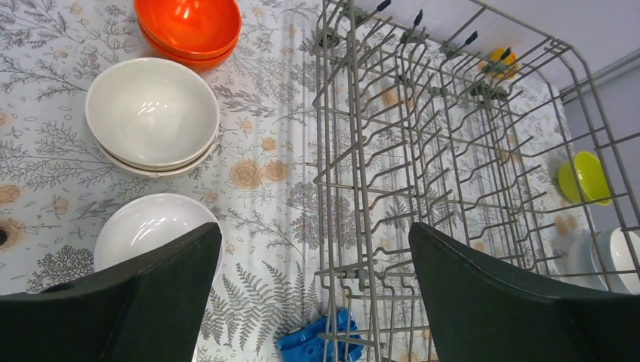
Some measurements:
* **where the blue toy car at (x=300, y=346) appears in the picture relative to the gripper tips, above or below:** below
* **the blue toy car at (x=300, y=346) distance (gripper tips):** 24.5 centimetres
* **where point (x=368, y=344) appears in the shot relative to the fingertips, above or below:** below
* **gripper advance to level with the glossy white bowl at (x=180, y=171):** 13.3 centimetres
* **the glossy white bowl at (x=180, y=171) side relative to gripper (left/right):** left
